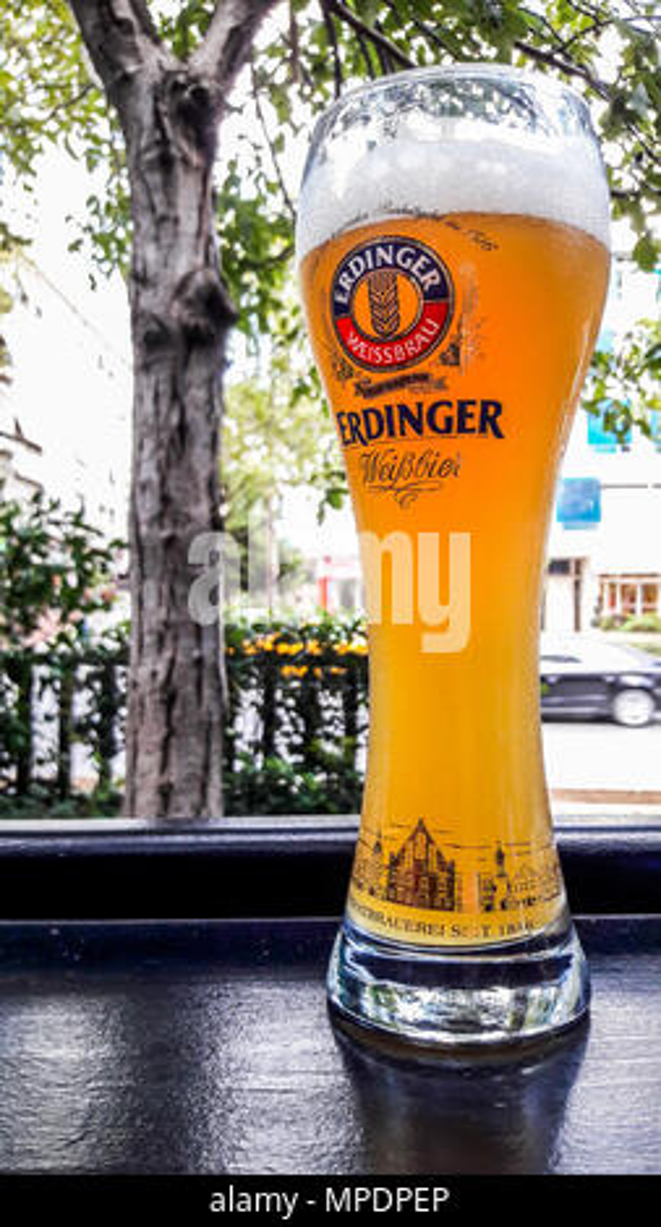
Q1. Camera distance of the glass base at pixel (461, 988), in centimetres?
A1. 31.4 cm from the camera.

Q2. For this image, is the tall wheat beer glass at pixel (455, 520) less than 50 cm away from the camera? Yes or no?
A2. Yes

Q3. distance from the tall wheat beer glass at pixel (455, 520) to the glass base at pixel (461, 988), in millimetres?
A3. That's roughly 119 mm.

